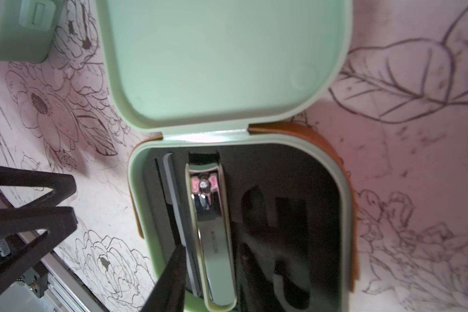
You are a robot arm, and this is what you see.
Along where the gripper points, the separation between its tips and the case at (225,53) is 1.8 cm.
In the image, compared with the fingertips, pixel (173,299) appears lower.
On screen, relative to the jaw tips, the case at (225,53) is higher.
